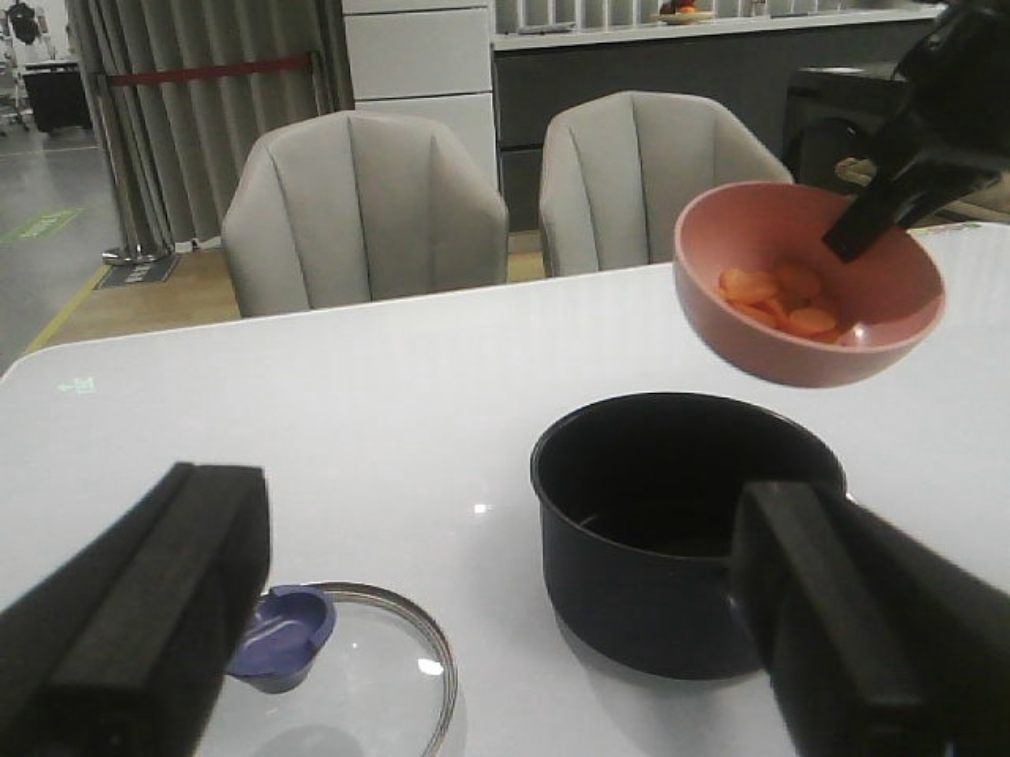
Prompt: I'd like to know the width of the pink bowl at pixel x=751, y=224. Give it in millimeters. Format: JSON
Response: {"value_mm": 126}

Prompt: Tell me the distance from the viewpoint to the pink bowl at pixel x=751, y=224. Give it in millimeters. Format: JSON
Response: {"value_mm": 443}

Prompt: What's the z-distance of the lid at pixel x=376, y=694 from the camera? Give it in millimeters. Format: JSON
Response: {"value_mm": 413}

